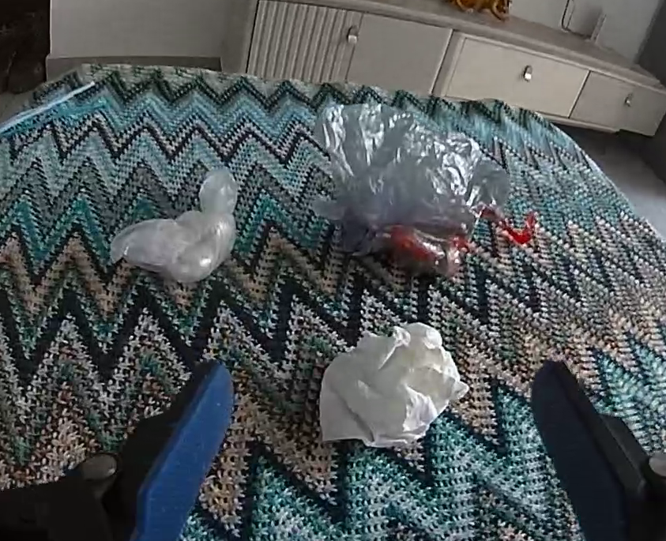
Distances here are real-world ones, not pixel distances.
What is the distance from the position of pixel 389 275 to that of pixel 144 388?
15.9 centimetres

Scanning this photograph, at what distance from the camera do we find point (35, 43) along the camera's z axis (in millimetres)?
1319

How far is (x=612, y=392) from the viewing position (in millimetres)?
256

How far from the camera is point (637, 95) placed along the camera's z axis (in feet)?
5.26

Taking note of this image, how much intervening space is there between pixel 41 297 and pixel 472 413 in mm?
233

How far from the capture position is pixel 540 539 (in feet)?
0.61

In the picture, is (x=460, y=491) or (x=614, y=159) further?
(x=614, y=159)

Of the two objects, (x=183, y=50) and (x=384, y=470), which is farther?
(x=183, y=50)

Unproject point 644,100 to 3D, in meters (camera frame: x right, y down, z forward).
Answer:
(1.286, -0.697, 1.626)

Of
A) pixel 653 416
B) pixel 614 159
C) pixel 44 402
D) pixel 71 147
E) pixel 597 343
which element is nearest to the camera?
pixel 44 402

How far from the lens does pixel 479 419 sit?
23.2 centimetres

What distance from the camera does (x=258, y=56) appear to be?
1.20 m

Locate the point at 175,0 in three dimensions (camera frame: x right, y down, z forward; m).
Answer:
(-0.502, -0.810, 1.265)

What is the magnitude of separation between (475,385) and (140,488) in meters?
0.21

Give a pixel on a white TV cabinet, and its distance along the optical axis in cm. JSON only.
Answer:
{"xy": [445, 54], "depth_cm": 133.0}

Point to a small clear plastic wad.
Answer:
(181,237)

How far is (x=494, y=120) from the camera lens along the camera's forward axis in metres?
0.51

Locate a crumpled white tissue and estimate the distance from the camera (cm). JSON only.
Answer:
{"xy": [390, 395], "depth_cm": 20.3}

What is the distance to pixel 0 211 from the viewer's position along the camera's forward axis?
0.848ft

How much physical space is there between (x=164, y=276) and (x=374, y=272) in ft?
0.41
